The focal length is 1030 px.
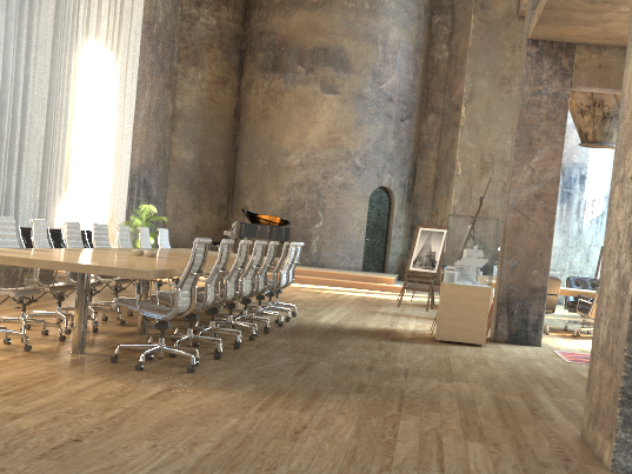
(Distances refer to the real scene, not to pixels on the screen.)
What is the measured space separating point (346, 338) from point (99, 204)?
36.7 feet

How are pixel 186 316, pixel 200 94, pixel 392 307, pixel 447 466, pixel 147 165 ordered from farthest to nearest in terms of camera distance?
pixel 200 94 > pixel 147 165 > pixel 392 307 > pixel 186 316 > pixel 447 466

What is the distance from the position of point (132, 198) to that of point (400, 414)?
1855 cm

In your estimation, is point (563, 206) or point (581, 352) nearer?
point (581, 352)

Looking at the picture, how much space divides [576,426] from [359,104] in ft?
67.6

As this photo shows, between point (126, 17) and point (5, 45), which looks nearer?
point (5, 45)

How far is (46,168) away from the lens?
1856cm

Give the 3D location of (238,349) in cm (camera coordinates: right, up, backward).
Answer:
(-72, -105, -960)

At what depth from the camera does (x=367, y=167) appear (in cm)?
2716

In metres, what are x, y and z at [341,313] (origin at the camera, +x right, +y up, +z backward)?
(0.39, -1.17, -15.69)

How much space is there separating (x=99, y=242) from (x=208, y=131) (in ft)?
55.3

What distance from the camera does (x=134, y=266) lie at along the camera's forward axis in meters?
7.80

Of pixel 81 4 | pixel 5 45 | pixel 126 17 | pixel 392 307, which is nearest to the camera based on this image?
pixel 5 45

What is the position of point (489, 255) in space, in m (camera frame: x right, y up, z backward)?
(8.65, -0.96, -51.55)

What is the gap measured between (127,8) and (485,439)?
715 inches

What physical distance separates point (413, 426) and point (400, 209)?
21733mm

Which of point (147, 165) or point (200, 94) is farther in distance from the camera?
point (200, 94)

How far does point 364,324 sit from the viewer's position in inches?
554

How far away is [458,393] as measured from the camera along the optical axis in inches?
317

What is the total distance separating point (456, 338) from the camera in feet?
40.4

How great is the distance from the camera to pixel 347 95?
2697 centimetres

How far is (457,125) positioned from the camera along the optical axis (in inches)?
1089

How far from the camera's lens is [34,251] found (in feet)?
28.9
